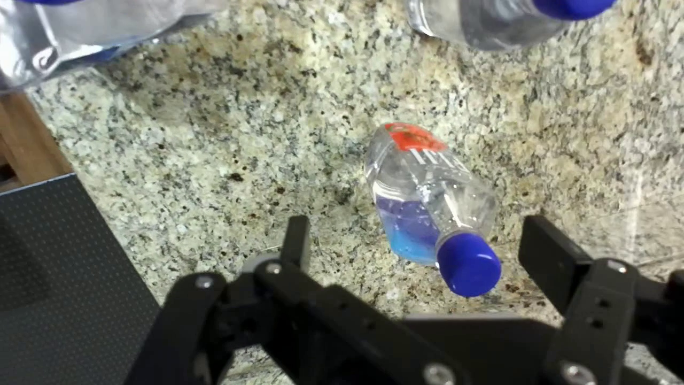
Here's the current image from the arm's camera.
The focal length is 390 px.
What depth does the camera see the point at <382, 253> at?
Around 415 millimeters.

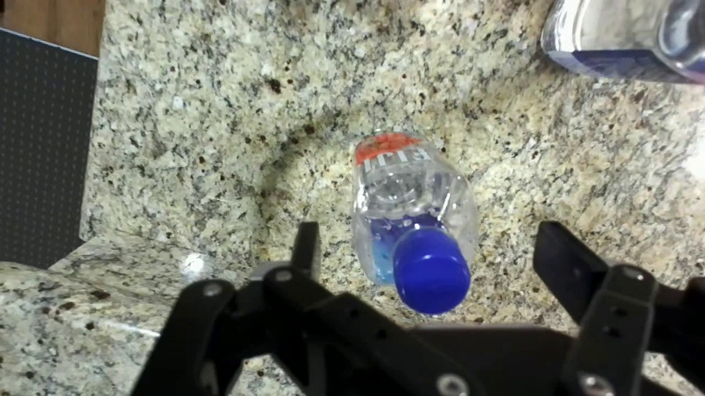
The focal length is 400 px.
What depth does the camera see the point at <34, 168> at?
Around 1208 millimeters.

